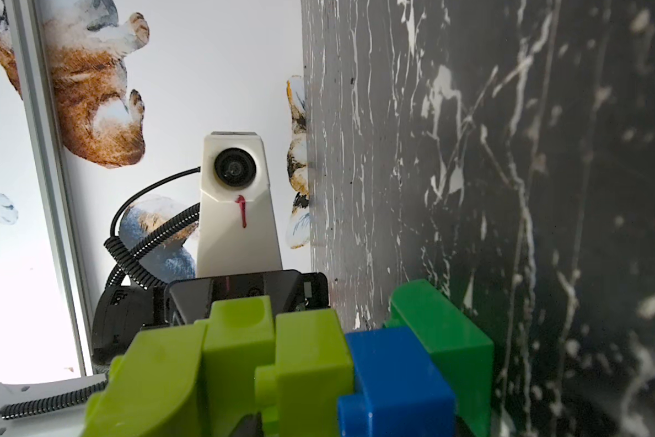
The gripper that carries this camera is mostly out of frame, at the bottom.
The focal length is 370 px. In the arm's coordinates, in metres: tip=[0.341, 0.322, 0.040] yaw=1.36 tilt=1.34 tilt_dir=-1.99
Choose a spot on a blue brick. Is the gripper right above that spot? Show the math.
Blue brick: pixel (392, 425)
Spot straight below the gripper: (359, 433)
Gap right in the image ≈ 0.018 m
Gap up in the image ≈ 0.018 m
Image right, in the arm's axes = (cos(yaw), sin(yaw)) = (cos(1.36), sin(1.36)) = (0.209, 0.978)
Image up, in the arm's axes = (-sin(yaw), cos(yaw)) = (-0.978, 0.209)
Move = gap right × image right + gap up × image up = 0.018 × (0.209, 0.978) + 0.018 × (-0.978, 0.209) = (-0.014, 0.021) m
Target = tip + move = (0.341, 0.322) + (-0.014, 0.021) = (0.327, 0.343) m
Distance to move = √((-0.014)² + 0.021²) = 0.025 m
Lined up (within 0.02 m)? 0.025 ≥ 0.02, so no
